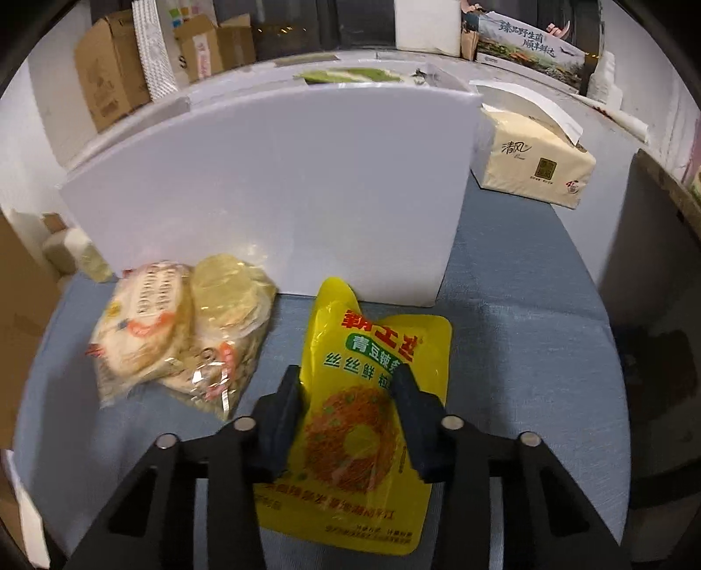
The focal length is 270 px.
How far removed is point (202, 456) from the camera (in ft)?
0.211

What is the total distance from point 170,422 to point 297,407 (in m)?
0.093

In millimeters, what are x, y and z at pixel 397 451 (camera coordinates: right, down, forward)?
(21, 60, 96)

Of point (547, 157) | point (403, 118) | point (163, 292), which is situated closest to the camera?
point (403, 118)

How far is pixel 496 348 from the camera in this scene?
13.7cm

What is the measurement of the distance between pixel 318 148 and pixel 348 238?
0.045 metres

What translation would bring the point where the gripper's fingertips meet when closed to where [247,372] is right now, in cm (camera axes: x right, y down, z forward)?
(-5.4, 0.0, 0.6)

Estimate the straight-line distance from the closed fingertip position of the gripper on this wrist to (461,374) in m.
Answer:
0.060

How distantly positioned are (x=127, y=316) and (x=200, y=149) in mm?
103

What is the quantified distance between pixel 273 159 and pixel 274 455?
0.102m

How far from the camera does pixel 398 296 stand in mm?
150

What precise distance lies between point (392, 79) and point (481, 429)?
7.19 inches

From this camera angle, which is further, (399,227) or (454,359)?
(454,359)

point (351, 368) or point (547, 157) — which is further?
point (547, 157)

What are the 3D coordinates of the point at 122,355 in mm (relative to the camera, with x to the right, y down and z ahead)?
(-124, 29, 109)

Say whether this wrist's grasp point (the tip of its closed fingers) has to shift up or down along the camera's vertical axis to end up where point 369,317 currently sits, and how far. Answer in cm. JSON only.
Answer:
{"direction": "up", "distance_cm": 2.8}

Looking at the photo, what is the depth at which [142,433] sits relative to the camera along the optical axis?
116 millimetres

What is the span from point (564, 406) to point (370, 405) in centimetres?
12.2

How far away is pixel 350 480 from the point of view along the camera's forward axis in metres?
0.084

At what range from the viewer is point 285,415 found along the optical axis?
0.274ft

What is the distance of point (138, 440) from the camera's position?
0.370 ft

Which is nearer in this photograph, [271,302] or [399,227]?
[399,227]

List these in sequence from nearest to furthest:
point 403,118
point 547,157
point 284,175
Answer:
point 403,118
point 284,175
point 547,157

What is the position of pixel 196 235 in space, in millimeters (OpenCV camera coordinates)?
(-83, -38, 130)

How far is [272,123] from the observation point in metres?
0.077

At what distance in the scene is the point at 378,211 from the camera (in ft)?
0.344

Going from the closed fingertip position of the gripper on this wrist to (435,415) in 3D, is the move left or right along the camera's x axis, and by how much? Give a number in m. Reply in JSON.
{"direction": "right", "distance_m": 0.029}
